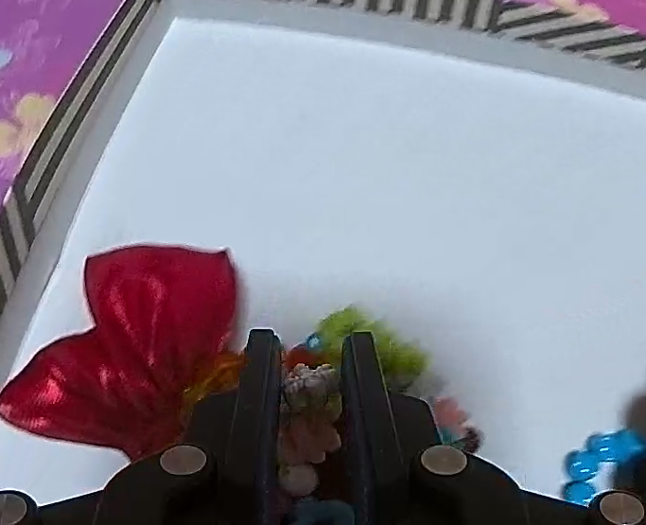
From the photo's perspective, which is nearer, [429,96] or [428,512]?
[428,512]

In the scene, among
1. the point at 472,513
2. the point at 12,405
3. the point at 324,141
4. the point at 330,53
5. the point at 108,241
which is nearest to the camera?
the point at 472,513

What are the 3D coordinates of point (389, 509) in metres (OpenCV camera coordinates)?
(0.009, 0.034, 0.075)

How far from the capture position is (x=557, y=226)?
0.20 m

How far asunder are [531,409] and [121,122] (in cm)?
18.4

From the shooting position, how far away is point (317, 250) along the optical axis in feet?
0.64

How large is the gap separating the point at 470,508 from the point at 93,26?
0.878 feet

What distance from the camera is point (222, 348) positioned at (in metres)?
0.16

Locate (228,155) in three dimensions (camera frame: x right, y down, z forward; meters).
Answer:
(-0.035, -0.039, 0.212)

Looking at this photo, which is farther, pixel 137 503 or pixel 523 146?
pixel 523 146

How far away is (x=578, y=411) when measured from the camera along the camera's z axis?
0.17 meters

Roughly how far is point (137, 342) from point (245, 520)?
8.9 cm

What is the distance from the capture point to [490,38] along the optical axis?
22.7 centimetres

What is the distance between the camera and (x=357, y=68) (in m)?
0.23

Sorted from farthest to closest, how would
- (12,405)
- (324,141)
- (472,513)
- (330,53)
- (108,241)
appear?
(330,53) > (324,141) > (108,241) > (12,405) > (472,513)

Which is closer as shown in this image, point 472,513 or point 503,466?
point 472,513

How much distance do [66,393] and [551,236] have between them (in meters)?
0.17

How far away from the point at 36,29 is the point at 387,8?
17.5 centimetres

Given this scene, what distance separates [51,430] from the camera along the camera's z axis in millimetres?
132

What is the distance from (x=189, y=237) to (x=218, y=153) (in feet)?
0.12

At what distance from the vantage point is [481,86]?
0.762ft

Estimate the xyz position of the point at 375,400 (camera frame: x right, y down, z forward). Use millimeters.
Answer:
(9, 23, 95)

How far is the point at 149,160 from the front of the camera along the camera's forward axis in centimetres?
21.0
